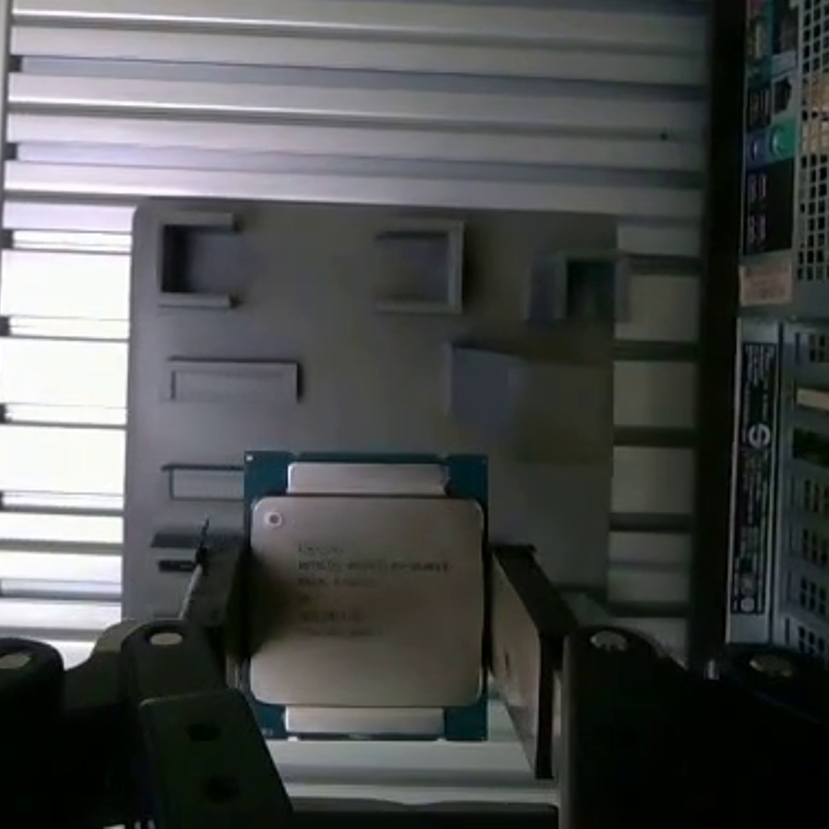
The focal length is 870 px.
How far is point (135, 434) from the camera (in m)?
0.385
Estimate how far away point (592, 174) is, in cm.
39.5
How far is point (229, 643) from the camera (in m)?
0.130
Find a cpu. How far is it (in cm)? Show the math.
Position in the image: (368, 599)
Edges: (363, 736), (367, 455)
Apparent span = √((367 - 363)² + (736 - 455)²) = 281 px
Actual span ≈ 5.1 cm
Distance = focal length · actual span / apparent span = 870 · 5.1 / 281 = 15.8 cm
